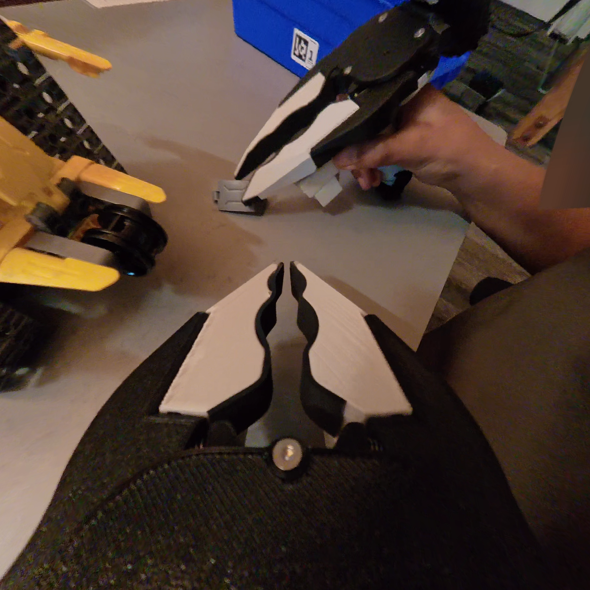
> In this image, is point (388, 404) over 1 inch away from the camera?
yes
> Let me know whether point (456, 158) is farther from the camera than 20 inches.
no
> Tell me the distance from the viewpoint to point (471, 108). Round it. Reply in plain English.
Point (471, 108) is at a depth of 88 inches.
